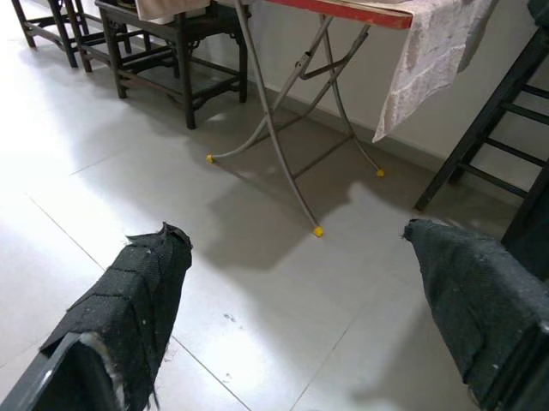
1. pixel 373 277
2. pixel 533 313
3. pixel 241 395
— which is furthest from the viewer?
pixel 373 277

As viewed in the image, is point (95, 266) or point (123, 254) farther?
point (95, 266)

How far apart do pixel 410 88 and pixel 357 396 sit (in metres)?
0.687

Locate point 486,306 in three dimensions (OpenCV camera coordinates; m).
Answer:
(0.042, 0.021, 0.071)

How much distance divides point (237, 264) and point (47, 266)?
53.9 cm

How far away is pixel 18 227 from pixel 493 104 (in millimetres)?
1468

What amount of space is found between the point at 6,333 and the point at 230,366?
547 millimetres

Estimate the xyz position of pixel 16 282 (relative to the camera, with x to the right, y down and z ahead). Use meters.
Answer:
(-0.712, 0.217, 0.946)

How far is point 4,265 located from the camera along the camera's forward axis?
0.982 m

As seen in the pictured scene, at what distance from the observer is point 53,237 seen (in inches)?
42.20

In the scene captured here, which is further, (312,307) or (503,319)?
(312,307)

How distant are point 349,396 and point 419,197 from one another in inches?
31.99

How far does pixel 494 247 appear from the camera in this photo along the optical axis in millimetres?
76

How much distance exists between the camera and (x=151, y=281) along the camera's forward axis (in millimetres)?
72

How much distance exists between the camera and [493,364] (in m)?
0.066

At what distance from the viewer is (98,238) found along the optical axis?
3.555ft

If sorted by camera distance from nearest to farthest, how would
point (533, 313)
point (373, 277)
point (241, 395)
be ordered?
point (533, 313)
point (241, 395)
point (373, 277)

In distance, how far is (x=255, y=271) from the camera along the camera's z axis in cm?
104.2

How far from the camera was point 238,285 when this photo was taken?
3.280ft

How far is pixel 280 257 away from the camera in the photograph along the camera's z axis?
108.8cm

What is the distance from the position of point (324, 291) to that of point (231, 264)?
28.8 cm

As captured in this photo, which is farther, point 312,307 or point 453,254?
point 312,307

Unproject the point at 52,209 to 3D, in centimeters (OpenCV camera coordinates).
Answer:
(-75.3, 1.9, 116.0)
